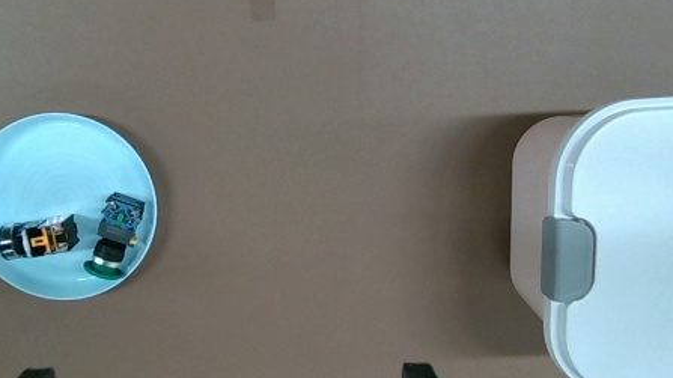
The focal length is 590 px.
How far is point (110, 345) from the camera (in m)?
0.60
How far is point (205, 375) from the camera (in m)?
0.60
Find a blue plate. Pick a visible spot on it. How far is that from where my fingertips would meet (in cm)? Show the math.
Where the fingertips would meet: at (233, 376), depth ≈ 16.4 cm
Blue plate: at (54, 157), depth ≈ 56.6 cm
Forward = object depth - fingertip depth = 56.6 - 16.4 = 40.2 cm
Right of the fingertips ≈ -19.9 cm
Down from the fingertips ≈ -6.0 cm
Straight-line distance = √(forward² + right² + down²) = √(40.2² + (-19.9)² + (-6.0)²) = 45.3 cm
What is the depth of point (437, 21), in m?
0.56
